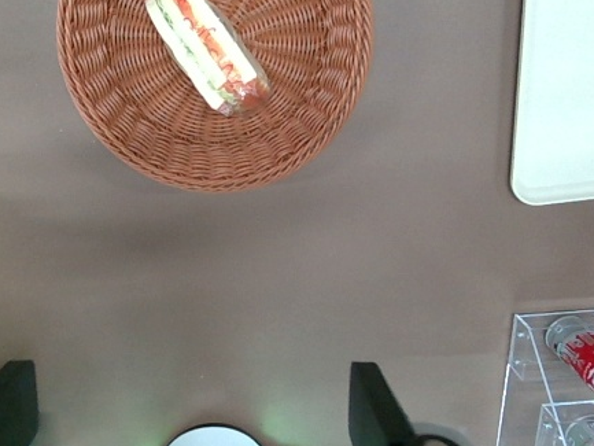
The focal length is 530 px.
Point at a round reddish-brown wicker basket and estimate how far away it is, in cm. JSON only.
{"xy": [124, 125], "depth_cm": 54.0}
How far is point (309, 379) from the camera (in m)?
0.69
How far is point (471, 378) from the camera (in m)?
0.70
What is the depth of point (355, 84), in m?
0.51
